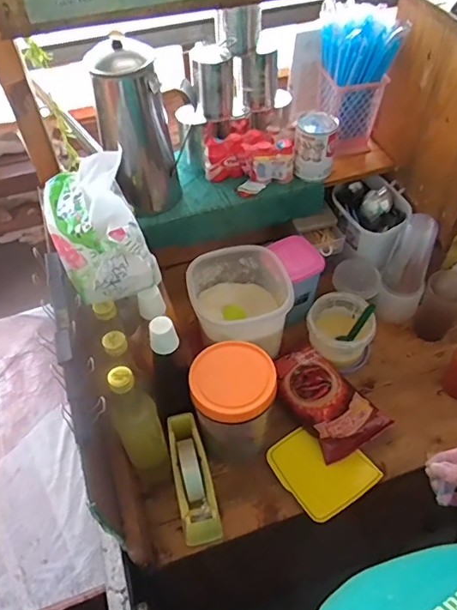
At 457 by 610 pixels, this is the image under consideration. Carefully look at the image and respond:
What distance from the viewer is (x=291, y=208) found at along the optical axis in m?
0.920

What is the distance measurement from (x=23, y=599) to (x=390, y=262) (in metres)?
0.832

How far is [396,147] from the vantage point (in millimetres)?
923

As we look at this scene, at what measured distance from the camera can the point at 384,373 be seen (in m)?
0.893

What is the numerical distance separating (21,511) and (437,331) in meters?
0.823

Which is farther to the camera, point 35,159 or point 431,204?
point 431,204

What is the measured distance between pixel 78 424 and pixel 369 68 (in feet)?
2.410

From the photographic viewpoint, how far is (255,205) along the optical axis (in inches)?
34.76

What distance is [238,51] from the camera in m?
0.801

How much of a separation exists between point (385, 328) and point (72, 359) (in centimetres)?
60.6

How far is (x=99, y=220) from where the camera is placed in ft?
2.006

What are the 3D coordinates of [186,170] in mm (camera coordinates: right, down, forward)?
(-80, -258, 931)

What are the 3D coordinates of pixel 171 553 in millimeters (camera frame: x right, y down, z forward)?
(-83, 364, 717)

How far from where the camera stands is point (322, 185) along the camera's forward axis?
91.0cm

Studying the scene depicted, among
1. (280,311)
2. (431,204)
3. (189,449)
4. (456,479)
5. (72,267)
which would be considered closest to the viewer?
(456,479)

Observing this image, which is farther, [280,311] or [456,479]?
[280,311]

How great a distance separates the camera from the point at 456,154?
2.548 ft

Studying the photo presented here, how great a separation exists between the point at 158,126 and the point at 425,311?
1.945 ft

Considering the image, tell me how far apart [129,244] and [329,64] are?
0.506m

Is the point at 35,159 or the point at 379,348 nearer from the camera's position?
the point at 35,159

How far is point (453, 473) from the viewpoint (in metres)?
0.525

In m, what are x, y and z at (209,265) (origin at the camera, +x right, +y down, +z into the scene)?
(-0.033, -0.070, 0.860)

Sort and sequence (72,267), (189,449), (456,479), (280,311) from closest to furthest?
(456,479)
(72,267)
(189,449)
(280,311)
